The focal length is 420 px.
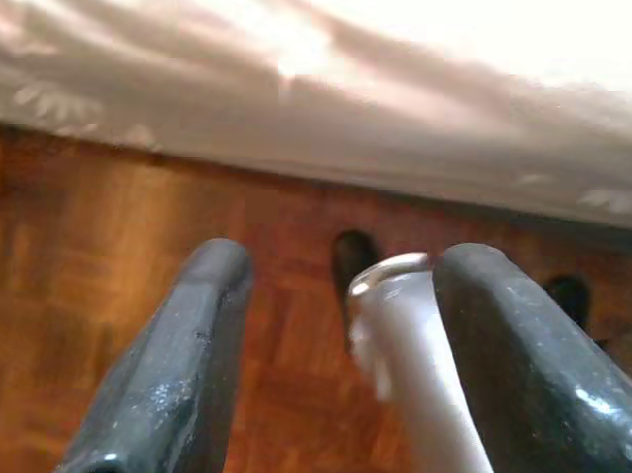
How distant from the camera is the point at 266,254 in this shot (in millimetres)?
667

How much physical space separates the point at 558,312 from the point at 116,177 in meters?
0.710

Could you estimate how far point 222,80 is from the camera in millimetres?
257

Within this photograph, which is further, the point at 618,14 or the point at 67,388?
the point at 67,388

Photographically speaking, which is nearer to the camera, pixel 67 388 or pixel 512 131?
pixel 512 131

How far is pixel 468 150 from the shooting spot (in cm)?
26.2

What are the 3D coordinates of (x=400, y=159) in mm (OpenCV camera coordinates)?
(60, -54, 295)

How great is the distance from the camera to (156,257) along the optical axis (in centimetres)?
68.1

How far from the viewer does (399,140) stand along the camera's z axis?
266 millimetres

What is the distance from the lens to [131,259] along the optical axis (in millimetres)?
685

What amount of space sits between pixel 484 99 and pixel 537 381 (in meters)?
0.212

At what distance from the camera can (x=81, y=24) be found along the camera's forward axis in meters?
0.247

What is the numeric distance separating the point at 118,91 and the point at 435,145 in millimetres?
220

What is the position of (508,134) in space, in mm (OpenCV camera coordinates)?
(114, -60, 248)

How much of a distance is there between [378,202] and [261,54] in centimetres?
42.8

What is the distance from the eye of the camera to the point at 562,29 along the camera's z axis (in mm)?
218

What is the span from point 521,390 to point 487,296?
18mm

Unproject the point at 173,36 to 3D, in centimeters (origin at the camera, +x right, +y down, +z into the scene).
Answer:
(-8.4, -11.7, 24.4)

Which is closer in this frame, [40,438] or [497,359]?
[497,359]

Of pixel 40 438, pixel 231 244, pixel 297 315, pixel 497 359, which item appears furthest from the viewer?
pixel 40 438

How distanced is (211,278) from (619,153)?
261 mm

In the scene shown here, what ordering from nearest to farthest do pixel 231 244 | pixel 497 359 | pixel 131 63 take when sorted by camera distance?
pixel 497 359 → pixel 231 244 → pixel 131 63

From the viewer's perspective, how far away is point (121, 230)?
2.231 ft
